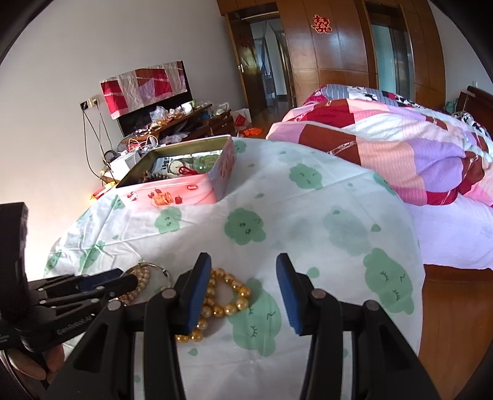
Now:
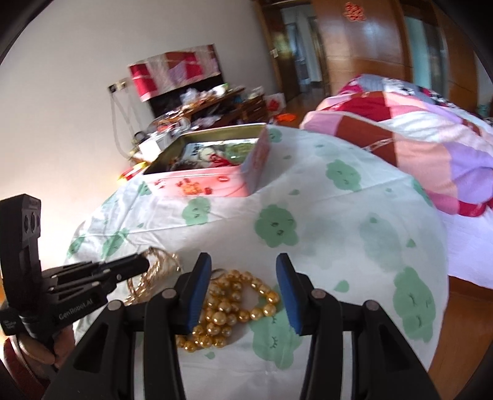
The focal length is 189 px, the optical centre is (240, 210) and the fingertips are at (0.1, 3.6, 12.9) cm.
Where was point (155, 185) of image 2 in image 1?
[128, 198]
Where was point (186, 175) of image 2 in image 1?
[157, 186]
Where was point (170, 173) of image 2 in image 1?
[142, 185]
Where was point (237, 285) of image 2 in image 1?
[212, 281]
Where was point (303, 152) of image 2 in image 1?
[267, 159]
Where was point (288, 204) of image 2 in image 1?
[254, 206]
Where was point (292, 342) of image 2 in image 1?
[271, 330]
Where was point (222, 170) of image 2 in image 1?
[191, 179]
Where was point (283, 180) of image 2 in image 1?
[248, 185]
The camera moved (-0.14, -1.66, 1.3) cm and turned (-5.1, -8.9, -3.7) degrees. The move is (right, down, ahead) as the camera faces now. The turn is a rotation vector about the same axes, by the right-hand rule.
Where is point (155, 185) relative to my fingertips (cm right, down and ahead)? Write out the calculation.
Same point in image 1: (128, 198)
Lens distortion: too large to triangulate
Depth by eye ~ 30.0 cm
Right of the camera ~ -14.6 cm
Down from the camera ~ -4.3 cm
Offset = (right, down, depth) - fingertips = (-14.6, -4.3, 30.0) - (0.1, 3.6, 12.9) = (-14.7, -7.9, 17.1) cm
Between the fingers? no
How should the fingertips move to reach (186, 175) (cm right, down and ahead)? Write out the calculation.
Same point in image 1: (157, 186)
Lens distortion: small
Corrected for the turn = (157, 186) rotated by (5.1, 8.9, 3.7) degrees = (191, 166)
Disparity in y = 166 - 175 = -9 px, too small to triangulate
Depth by eye ~ 26.3 cm
Right of the camera ~ -7.8 cm
Down from the camera ~ -5.0 cm
Offset = (right, down, depth) - fingertips = (-7.8, -5.0, 26.3) - (0.1, 3.6, 12.9) = (-7.9, -8.6, 13.4) cm
Between the fingers? no
